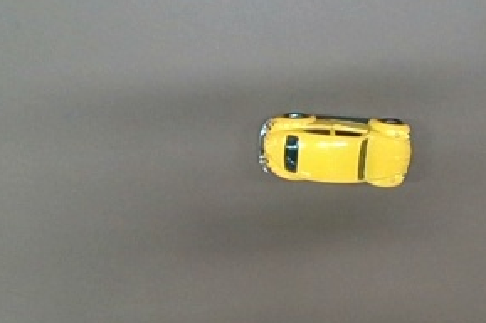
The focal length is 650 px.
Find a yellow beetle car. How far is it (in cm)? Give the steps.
Pixel: (337, 150)
Edges: (259, 145), (410, 154)
Span in pixels = √((410 − 259)² + (154 − 145)²) = 151 px
True span ≈ 10.7 cm
Distance from the camera = focal length × true span ÷ span in pixels = 650 × 10.7 ÷ 151 = 46.1 cm
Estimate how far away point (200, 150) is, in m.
0.481
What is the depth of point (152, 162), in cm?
48.2
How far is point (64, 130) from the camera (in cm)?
47.3
